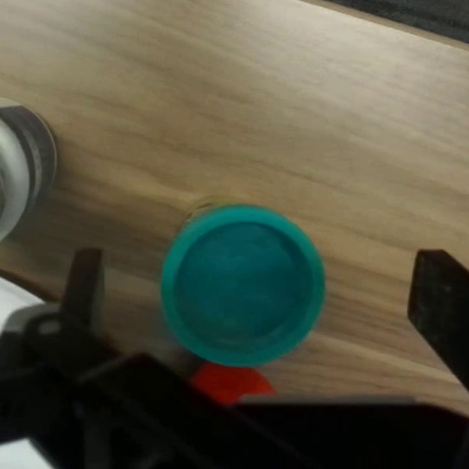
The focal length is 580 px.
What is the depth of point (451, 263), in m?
0.144
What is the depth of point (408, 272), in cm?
23.3
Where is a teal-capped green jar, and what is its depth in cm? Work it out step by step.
Location: (244, 285)
Opposite edges: (163, 272), (323, 299)
Size in the image = sqrt((323 - 163)^2 + (299 - 272)^2) = 162 px
Real size: about 5.0 cm
Depth = focal length * real size / size in the image = 580 * 5.0 / 162 = 17.9 cm
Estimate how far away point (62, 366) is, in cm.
10.2
